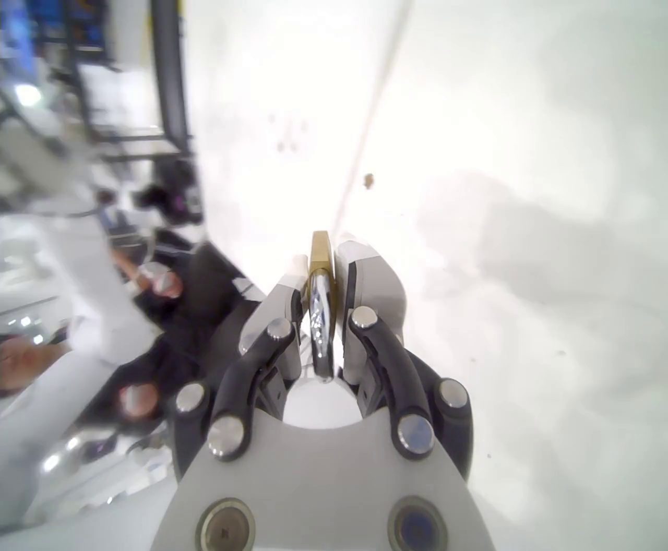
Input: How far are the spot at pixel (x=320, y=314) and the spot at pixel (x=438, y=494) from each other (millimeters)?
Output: 61 mm
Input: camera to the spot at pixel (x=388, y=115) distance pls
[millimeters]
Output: 189 mm
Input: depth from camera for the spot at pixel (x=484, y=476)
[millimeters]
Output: 219 mm
